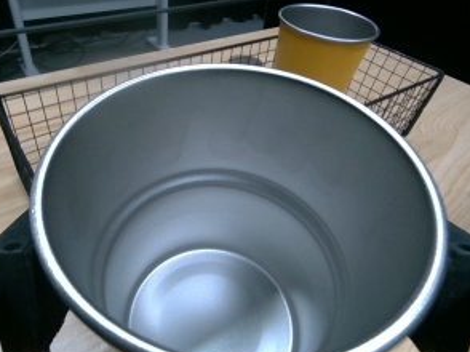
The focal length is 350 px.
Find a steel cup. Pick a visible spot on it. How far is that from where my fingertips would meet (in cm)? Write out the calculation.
Where the fingertips would meet: at (215, 205), depth ≈ 11.4 cm
Steel cup: at (238, 255), depth ≈ 13.5 cm
Forward = object depth - fingertip depth = 13.5 - 11.4 = 2.1 cm
Right of the fingertips ≈ 1.1 cm
Down from the fingertips ≈ 2.1 cm
Total distance = √(forward² + right² + down²) = √(2.1² + 1.1² + 2.1²) = 3.2 cm
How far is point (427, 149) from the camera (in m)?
0.370
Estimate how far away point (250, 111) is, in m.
0.092
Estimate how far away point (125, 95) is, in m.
0.080
